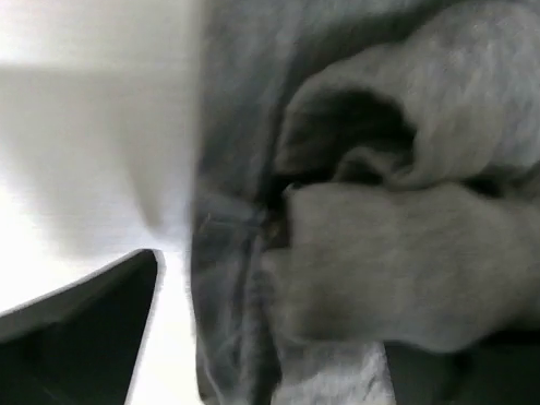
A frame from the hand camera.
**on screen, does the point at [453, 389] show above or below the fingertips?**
Below.

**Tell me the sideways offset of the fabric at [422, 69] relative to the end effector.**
34mm right.

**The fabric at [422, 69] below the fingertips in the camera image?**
No.

